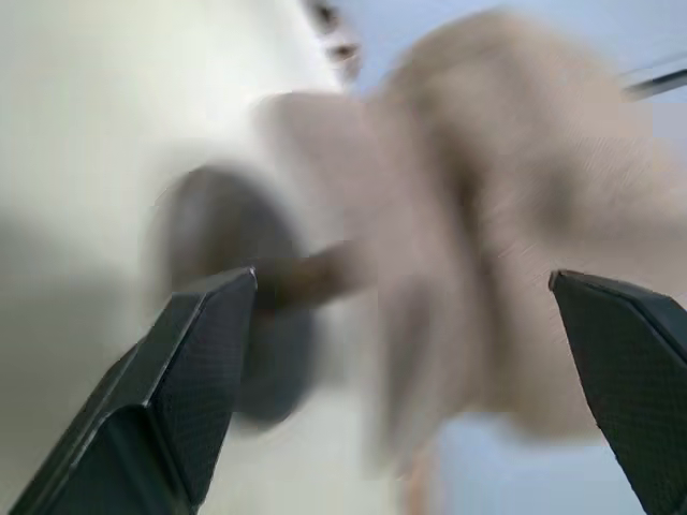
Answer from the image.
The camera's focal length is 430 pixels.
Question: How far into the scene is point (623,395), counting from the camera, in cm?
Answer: 7.6

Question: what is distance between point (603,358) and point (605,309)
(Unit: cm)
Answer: 1.0

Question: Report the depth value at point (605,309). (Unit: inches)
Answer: 3.2

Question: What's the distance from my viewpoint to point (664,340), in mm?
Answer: 66

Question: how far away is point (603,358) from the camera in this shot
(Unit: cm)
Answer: 8.2

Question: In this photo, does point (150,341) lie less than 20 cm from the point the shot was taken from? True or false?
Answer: True

